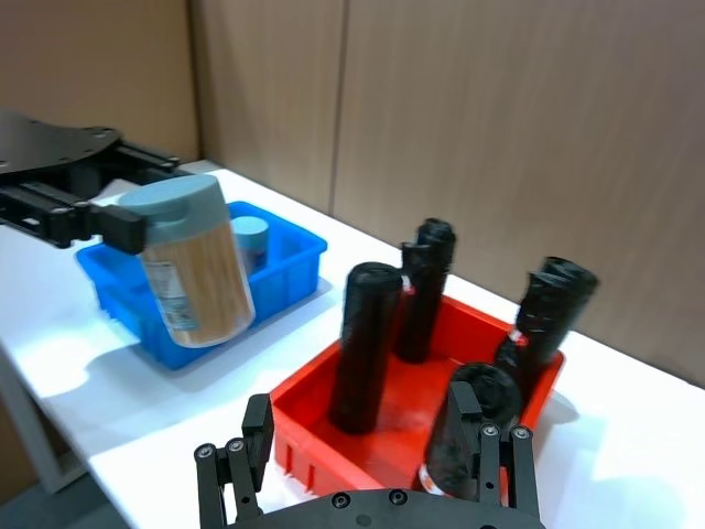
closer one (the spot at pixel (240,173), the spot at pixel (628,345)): the spot at pixel (628,345)
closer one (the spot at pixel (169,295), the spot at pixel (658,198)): the spot at pixel (169,295)
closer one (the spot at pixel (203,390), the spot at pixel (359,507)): the spot at pixel (359,507)
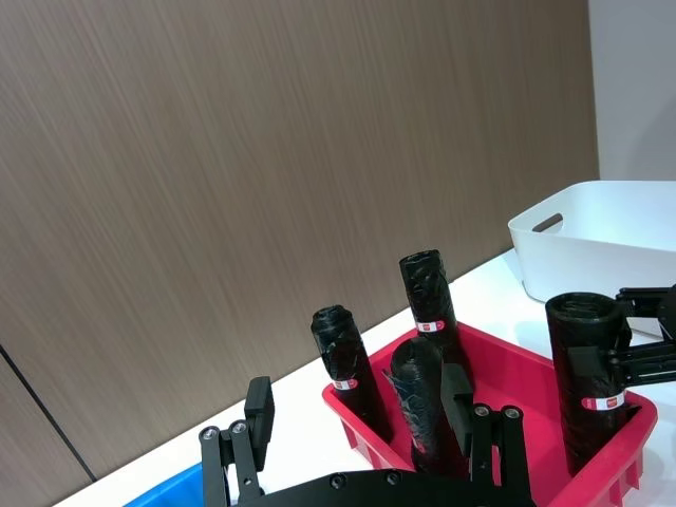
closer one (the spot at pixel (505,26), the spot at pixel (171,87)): the spot at pixel (171,87)
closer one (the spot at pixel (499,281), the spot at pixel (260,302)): the spot at pixel (260,302)
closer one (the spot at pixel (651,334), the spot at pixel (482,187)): the spot at pixel (651,334)
